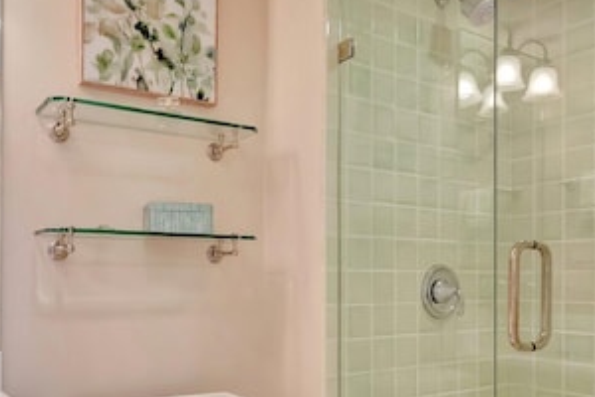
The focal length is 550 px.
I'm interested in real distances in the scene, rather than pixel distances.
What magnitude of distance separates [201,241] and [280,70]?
66 cm

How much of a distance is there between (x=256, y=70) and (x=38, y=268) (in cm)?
104

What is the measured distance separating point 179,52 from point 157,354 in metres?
0.99

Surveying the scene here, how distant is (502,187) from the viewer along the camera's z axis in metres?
2.12

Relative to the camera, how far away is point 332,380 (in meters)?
1.71

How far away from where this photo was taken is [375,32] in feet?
6.39

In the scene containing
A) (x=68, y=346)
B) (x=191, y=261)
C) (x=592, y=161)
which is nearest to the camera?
(x=68, y=346)

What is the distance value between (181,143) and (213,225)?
0.29m

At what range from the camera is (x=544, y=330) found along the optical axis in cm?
206

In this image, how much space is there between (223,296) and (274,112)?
2.22 feet

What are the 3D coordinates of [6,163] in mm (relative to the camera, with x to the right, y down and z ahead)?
(-823, -97, 1486)

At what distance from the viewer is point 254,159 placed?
6.55ft

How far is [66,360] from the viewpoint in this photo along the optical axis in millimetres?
1493

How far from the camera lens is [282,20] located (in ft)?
6.69

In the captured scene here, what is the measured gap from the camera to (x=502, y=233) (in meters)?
2.02

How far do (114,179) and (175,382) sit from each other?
0.67m

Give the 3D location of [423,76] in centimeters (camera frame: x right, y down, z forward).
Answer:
(41, -39, 201)

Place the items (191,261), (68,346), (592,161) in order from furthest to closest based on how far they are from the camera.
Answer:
(592,161) → (191,261) → (68,346)

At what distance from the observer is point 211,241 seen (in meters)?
1.84

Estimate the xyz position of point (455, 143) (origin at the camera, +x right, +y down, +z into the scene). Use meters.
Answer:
(0.52, -0.17, 2.01)

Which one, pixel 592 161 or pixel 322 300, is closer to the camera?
pixel 322 300

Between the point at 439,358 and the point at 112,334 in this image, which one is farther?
the point at 439,358

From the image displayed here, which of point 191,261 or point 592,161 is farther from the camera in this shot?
point 592,161
